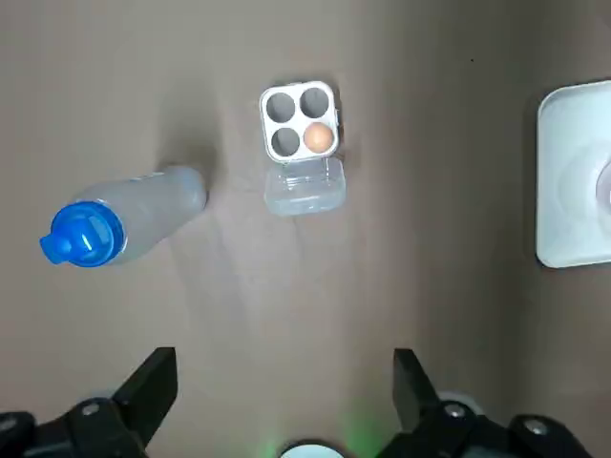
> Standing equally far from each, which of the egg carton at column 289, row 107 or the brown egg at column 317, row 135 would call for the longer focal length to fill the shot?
the brown egg
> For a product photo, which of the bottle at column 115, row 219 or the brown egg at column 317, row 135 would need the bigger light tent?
the bottle
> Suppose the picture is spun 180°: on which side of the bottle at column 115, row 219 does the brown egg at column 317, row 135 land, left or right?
left
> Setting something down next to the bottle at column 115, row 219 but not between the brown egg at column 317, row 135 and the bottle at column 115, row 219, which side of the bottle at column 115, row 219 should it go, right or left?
left
